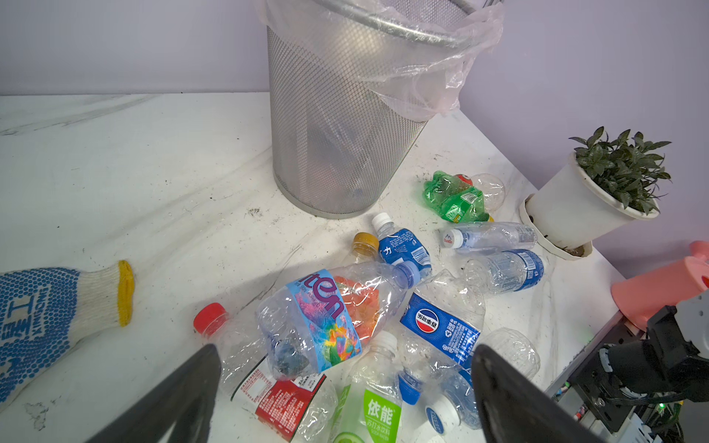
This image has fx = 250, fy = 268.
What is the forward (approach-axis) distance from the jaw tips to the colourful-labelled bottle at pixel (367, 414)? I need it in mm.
roughly 75 millimeters
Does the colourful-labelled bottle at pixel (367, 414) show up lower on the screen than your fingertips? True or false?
true
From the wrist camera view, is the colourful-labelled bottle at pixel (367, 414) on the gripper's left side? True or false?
false
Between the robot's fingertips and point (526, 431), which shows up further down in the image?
point (526, 431)
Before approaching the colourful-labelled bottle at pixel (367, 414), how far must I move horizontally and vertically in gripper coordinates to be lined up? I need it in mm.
21 millimeters right; 181 millimeters down
